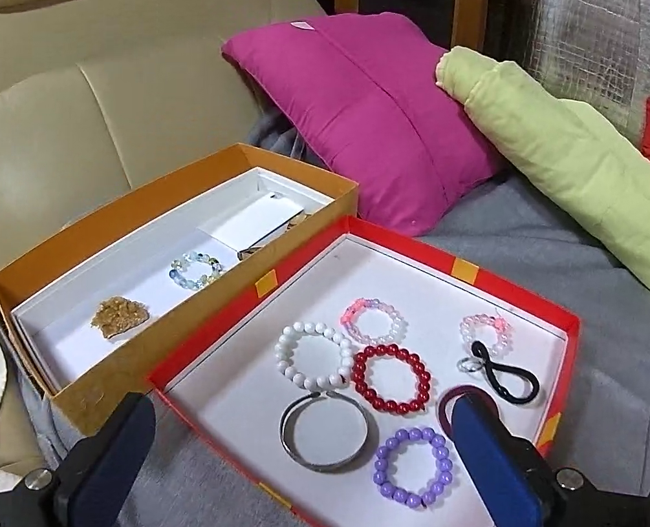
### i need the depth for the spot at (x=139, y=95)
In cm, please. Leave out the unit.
45.3

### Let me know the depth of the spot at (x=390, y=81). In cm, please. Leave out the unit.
47.8

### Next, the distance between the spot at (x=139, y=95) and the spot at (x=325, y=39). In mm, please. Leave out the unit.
263

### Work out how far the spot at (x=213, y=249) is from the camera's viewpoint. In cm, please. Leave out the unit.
40.9

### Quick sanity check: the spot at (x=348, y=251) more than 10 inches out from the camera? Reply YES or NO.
YES

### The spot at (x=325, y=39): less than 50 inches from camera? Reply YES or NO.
YES

